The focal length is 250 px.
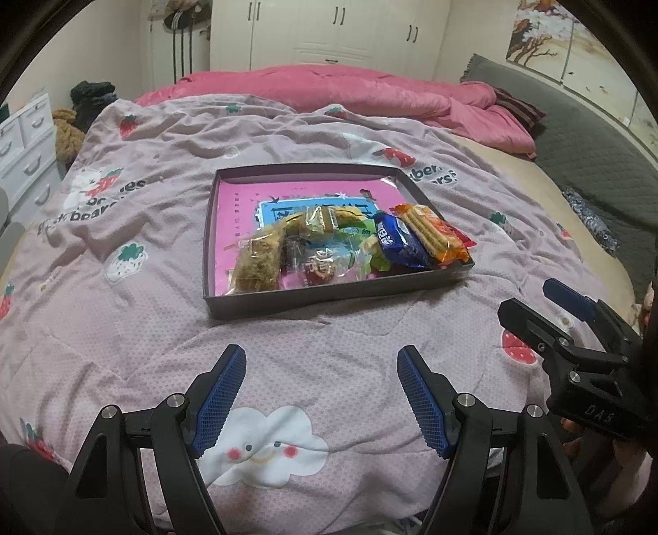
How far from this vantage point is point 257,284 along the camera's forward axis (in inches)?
8.77

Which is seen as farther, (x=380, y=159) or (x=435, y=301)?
(x=380, y=159)

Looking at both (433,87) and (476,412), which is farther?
(433,87)

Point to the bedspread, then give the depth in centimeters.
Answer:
(123, 329), 18.5 centimeters

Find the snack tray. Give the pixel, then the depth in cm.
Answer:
[329,298], 23.8 cm

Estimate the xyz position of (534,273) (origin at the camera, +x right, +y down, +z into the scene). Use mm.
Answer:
(349, -14, 315)

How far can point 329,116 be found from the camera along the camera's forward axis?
527 mm

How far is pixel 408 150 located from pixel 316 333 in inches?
19.13

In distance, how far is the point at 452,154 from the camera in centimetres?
52.2

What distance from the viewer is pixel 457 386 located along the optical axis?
0.668ft

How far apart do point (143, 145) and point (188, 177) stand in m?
0.214

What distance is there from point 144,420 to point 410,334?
229 millimetres

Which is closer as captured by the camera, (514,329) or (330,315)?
(514,329)

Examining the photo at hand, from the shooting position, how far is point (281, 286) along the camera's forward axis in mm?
237

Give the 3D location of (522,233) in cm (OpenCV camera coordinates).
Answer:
(38.3, -9.3, 37.2)

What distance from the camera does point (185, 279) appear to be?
0.768 ft

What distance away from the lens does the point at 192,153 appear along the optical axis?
1.239 feet

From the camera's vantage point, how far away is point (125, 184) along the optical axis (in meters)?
0.292

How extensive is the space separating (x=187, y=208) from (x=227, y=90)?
50.4 cm
